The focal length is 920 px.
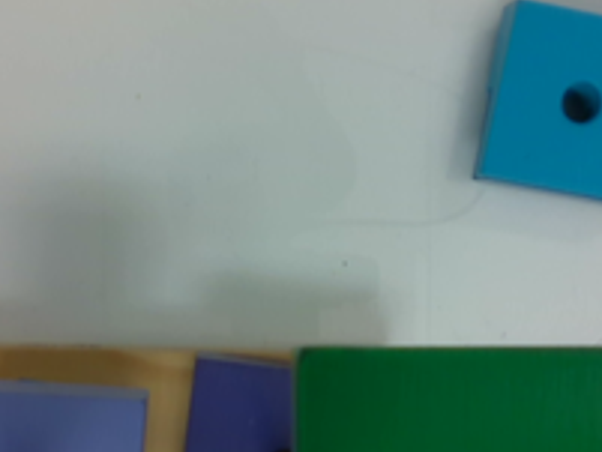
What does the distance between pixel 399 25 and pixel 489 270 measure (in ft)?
0.365

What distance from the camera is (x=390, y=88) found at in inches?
15.49

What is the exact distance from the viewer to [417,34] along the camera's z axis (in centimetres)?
39.4

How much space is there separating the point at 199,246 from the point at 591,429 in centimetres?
28.6

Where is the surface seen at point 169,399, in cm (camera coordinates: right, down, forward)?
(-5.3, 6.9, 36.3)

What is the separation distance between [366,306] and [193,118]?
0.109 m

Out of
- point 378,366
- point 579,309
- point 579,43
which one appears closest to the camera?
point 378,366

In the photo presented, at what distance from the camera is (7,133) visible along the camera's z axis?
1.240 ft

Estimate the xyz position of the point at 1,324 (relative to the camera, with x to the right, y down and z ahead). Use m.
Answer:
(-0.124, 0.041, 0.377)

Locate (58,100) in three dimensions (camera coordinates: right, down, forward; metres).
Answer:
(-0.100, -0.052, 0.380)

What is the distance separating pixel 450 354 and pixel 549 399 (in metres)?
0.013

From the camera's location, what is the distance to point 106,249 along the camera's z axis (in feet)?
1.252

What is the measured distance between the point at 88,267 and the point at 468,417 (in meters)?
0.292

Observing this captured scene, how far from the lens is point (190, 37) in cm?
38.5

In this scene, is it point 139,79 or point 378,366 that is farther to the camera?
point 139,79

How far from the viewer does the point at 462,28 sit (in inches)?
15.60

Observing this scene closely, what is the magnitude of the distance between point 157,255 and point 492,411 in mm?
286

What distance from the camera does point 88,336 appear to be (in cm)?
38.0

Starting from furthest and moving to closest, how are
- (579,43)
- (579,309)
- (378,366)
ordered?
(579,309) → (579,43) → (378,366)

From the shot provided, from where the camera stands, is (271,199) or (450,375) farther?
(271,199)

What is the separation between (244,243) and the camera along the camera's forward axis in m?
0.387

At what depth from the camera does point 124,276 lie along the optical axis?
382 millimetres

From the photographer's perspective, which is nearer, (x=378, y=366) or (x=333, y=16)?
(x=378, y=366)
